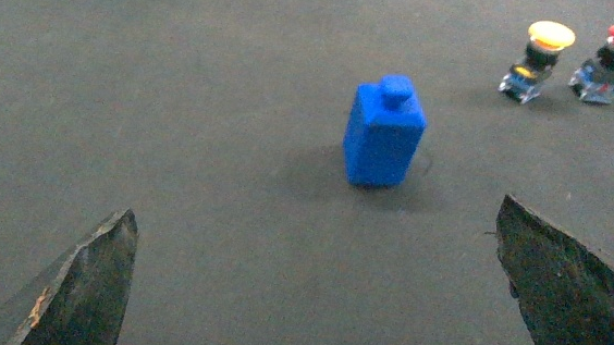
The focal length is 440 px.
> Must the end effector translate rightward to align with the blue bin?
yes
